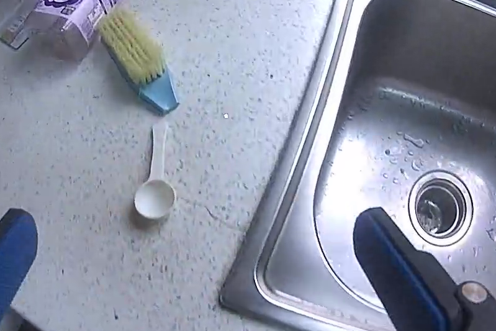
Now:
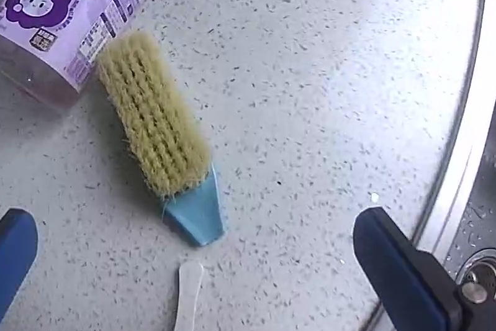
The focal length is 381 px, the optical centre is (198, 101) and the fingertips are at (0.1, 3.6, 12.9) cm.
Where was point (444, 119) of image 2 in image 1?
[316, 31]
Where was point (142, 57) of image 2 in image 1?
[122, 19]
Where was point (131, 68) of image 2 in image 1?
[117, 24]
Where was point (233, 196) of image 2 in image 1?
[182, 86]
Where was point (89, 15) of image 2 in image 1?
out of view
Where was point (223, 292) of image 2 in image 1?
[181, 139]
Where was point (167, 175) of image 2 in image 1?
[140, 66]
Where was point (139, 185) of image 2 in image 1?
[126, 87]
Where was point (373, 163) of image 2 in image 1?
[267, 58]
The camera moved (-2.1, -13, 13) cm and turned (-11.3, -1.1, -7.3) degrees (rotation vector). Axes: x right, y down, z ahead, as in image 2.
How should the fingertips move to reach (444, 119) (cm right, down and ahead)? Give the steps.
Same point in image 1: (316, 31)
Lens distortion: large, but it has little effect on this depth
Corrected for the turn = (316, 31) rotated by (11.3, 1.1, 7.3) degrees = (344, -34)
Disparity in y = -34 - 119 = -153 px
Pixels from centre = -34 - 101 = -135 px
Depth = (focal length × move down - pixels from centre × move ahead) / disparity = (381 × (-13) - (-135) × 13) / (-153) = (-4953 - (-1755)) / (-153) = -3198 / (-153) = 20.9 cm
Right of the camera ≈ 15.9 cm
Down from the camera ≈ 1.2 cm
Offset = (right, down, depth) - fingertips = (15.9, 1.2, 20.9) - (0.1, 3.6, 12.9) = (15.8, -2.4, 8.0) cm
Between the fingers? no
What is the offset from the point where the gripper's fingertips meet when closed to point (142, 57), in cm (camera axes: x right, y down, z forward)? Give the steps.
Same point in image 1: (122, 19)
Lens distortion: small
Corrected for the turn = (122, 19) rotated by (11.3, 1.1, 7.3) degrees = (141, -73)
Disparity in y = -73 - 57 = -130 px
Pixels from centre = -73 - 101 = -174 px
Depth = (focal length × move down - pixels from centre × move ahead) / disparity = (381 × (-13) - (-174) × 13) / (-130) = (-4953 - (-2262)) / (-130) = -2691 / (-130) = 20.7 cm
Right of the camera = (x - centre x) × depth / focal length = (142 - 198) × 20.7 / 381 = -3.0 cm
Down from the camera = (y - centre y) × depth / focal length = (57 - 101) × 20.7 / 381 = -2.4 cm
Offset = (right, down, depth) - fingertips = (-3.0, -2.4, 20.7) - (0.1, 3.6, 12.9) = (-3.1, -6.0, 7.8) cm
Between the fingers? no
